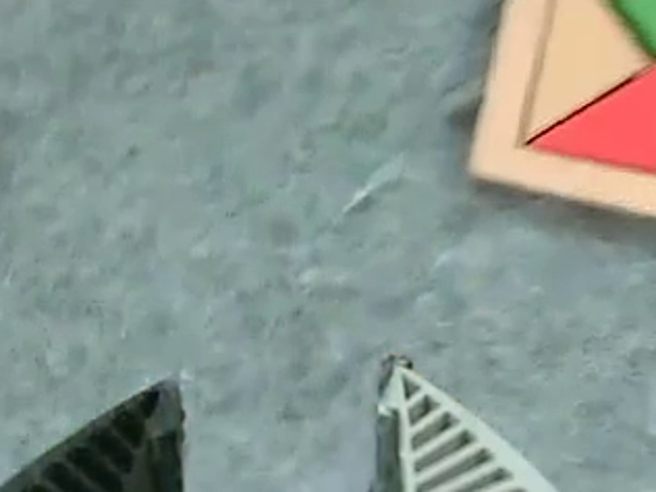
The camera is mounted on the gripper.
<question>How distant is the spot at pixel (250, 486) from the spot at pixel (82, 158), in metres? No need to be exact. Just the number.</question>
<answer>0.10</answer>
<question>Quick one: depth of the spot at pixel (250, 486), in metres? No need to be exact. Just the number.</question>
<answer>0.24</answer>
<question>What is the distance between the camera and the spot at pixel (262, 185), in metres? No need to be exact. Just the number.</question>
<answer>0.24</answer>
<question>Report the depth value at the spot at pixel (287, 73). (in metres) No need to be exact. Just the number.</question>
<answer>0.25</answer>
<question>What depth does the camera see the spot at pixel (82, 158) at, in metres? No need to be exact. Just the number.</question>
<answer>0.25</answer>
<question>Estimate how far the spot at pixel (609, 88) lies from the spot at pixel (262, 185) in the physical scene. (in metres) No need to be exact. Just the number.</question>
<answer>0.09</answer>
